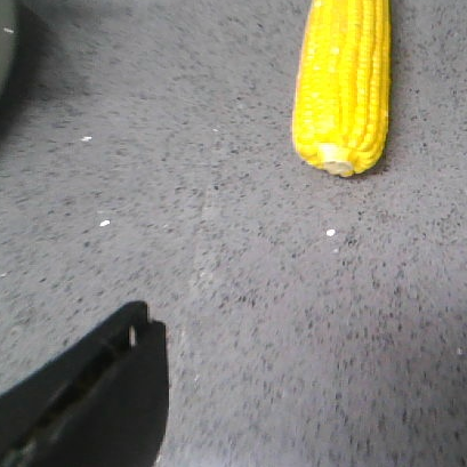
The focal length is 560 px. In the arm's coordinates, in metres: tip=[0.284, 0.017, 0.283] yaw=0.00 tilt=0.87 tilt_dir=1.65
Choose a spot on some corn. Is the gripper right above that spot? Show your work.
Corn: at (344, 54)
Going straight down, the gripper lands at: (367, 428)
Gap right in the image ≈ 0.001 m
Gap up in the image ≈ 0.177 m
Image right, in the arm's axes = (cos(yaw), sin(yaw)) = (cos(0.00), sin(0.00)) = (1.000, 0.000)
Image up, in the arm's axes = (-sin(yaw), cos(yaw)) = (0.000, 1.000)
Move = gap right × image right + gap up × image up = 0.001 × (1.000, 0.000) + 0.177 × (0.000, 1.000) = (0.001, 0.177) m
Target = tip + move = (0.284, 0.017) + (0.001, 0.177) = (0.285, 0.194) m
Length of the move = √(0.001² + 0.177²) = 0.177 m
Lined up (within 0.02 m)? 0.177 ≥ 0.02, so no
